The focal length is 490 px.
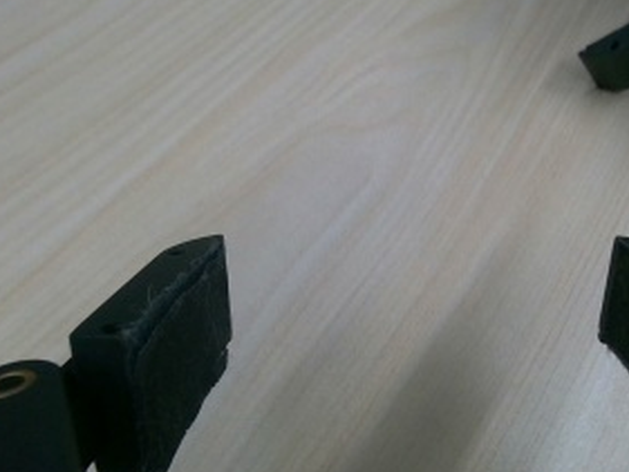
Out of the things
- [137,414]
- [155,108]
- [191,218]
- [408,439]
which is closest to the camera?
[137,414]

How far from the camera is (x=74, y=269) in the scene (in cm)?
15.0

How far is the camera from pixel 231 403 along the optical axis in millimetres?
130

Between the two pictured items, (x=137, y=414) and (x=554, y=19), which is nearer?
(x=137, y=414)

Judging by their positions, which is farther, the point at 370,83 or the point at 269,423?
the point at 370,83

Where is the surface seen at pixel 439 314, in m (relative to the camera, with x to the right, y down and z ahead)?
(0.036, 0.023, 0.137)

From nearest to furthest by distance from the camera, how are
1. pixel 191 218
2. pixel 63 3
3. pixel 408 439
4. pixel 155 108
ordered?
pixel 408 439, pixel 191 218, pixel 155 108, pixel 63 3

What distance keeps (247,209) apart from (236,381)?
53 millimetres

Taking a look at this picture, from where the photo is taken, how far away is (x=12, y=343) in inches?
5.57

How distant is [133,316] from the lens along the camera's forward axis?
0.231 ft

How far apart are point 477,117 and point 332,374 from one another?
103 mm

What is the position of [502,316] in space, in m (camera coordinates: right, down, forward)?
(0.054, 0.023, 0.135)

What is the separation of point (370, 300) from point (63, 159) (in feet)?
0.36

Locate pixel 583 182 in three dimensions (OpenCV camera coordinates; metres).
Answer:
(0.090, -0.018, 0.153)

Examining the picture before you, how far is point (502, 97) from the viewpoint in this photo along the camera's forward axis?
6.77 inches

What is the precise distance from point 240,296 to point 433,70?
110 mm

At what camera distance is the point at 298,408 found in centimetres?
12.8

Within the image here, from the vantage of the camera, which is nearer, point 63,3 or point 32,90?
point 32,90

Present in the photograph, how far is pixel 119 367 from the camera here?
6.7cm

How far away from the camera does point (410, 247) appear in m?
0.15

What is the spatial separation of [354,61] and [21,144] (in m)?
0.12

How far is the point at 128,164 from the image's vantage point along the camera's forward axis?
0.547 ft

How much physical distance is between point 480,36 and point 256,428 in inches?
6.43
